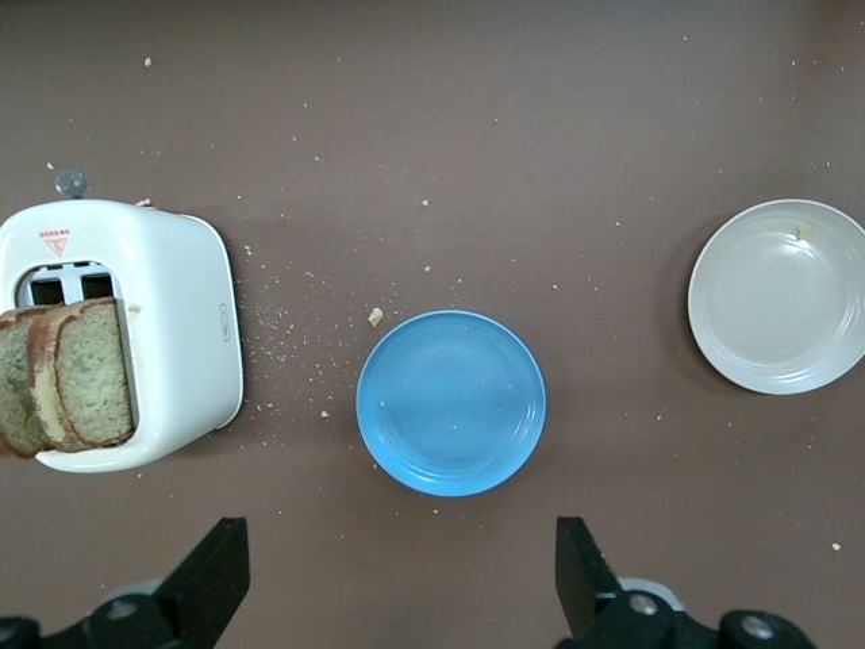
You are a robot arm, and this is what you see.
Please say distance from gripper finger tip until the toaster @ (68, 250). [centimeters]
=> Approximately 39.0 cm.
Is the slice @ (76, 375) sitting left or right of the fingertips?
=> Left.
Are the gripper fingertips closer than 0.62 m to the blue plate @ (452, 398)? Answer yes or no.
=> Yes.
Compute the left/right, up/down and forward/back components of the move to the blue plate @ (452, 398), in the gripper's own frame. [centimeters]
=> Right 2.6 cm, down 4.6 cm, forward 39.7 cm.
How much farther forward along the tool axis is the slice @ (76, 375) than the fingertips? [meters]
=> Approximately 0.205 m.
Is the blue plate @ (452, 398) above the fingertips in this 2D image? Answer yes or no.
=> Yes.
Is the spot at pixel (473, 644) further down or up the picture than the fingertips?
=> Down.
